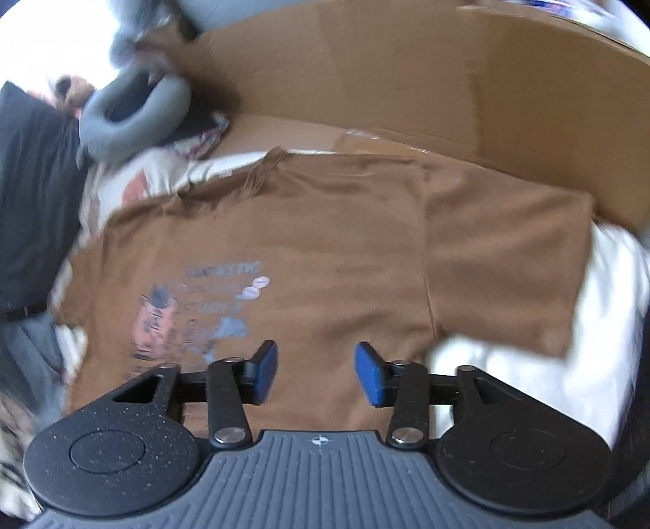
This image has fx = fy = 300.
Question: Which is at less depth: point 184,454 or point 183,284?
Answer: That's point 184,454.

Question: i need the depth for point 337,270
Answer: It's 0.305 m away.

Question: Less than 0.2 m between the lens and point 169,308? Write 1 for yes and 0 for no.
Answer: 0

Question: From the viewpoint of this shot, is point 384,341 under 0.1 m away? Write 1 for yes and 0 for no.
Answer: 0

